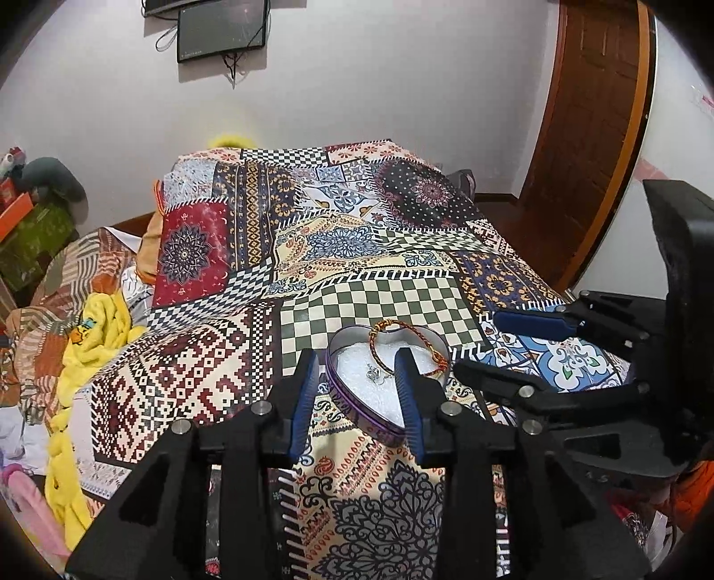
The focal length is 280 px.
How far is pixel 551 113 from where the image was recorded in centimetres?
128.4

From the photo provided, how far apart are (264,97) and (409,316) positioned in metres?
1.276

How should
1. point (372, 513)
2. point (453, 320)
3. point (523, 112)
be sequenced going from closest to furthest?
point (372, 513) < point (453, 320) < point (523, 112)

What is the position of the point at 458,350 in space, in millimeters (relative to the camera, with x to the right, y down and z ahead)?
(100, 63, 255)

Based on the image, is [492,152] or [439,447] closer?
[439,447]

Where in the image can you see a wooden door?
(588, 133)

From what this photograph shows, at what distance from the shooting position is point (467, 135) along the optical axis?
4.858 ft

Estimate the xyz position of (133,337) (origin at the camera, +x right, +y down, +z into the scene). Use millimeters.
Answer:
(-385, 86, 347)

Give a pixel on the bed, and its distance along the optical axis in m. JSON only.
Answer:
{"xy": [357, 249], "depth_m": 0.392}

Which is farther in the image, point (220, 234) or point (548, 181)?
point (548, 181)

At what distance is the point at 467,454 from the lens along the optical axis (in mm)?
56

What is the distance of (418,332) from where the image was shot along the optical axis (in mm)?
228

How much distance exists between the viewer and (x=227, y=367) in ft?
0.718

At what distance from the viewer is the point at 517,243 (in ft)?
5.233

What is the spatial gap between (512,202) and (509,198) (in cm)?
5.2

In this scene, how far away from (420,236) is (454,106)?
52.58 inches

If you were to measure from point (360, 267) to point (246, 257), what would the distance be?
0.848 feet

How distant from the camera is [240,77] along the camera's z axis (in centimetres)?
88.8

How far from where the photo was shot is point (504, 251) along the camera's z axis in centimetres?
53.0
